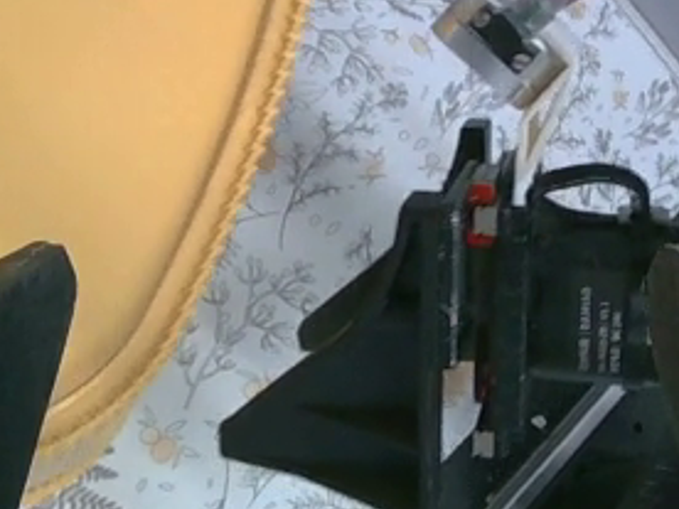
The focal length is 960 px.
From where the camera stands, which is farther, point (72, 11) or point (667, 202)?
point (667, 202)

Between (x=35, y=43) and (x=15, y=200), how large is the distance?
0.122 feet

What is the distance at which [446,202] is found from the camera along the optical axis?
0.900 feet

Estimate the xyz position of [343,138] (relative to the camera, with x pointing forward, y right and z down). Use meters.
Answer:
(0.567, 0.003, -0.069)

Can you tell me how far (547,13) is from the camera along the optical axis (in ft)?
0.951

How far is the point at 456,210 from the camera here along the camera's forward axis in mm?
275

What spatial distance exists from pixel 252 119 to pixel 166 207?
0.031 m

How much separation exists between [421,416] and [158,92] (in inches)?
5.13

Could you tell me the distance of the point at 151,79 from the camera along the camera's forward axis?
0.737 feet

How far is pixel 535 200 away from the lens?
316mm

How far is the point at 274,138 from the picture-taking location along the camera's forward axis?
55.3 centimetres

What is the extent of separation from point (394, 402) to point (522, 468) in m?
0.286

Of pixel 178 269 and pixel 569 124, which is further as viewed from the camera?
pixel 569 124

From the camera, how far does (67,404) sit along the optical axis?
0.674 ft

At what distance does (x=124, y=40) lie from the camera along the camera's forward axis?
22.5 centimetres

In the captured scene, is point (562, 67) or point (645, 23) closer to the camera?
point (562, 67)

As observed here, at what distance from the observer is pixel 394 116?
581mm

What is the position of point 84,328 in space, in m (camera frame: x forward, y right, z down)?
(0.212, -0.055, 0.015)

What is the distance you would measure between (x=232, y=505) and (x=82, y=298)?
319 mm

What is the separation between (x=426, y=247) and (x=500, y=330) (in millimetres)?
49

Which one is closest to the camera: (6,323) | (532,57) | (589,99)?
(6,323)

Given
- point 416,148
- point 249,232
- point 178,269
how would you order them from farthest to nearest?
point 416,148
point 249,232
point 178,269

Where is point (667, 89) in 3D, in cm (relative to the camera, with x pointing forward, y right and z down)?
(65.5, 23.1, -11.6)
